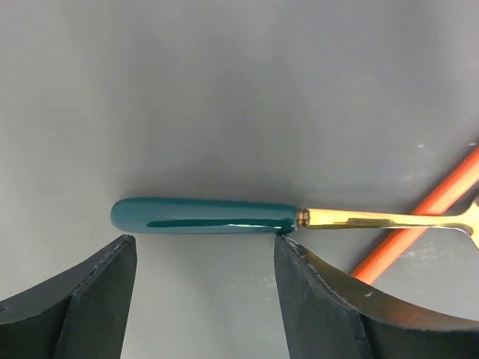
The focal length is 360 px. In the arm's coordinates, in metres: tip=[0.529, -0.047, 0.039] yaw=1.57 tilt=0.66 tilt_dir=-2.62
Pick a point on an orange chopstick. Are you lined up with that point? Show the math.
Orange chopstick: pixel (476, 164)
Spot straight below the gripper: (208, 237)
Error right in the picture ~ 0.091 m
Error up in the picture ~ 0.038 m
Picture right, in the arm's axes = (cos(yaw), sin(yaw)) = (cos(1.57), sin(1.57)) = (0.001, 1.000)
Picture up, in the arm's axes = (-sin(yaw), cos(yaw)) = (-1.000, 0.001)
Move = error right * picture right + error up * picture up = 0.091 * (0.001, 1.000) + 0.038 * (-1.000, 0.001) = (-0.038, 0.091) m
Goal = tip + move = (0.529, -0.047) + (-0.038, 0.091) = (0.491, 0.044) m
Length of the move = sqrt((-0.038)**2 + 0.091**2) = 0.099 m
Lined up (within 0.02 m)? 0.099 >= 0.02, so no
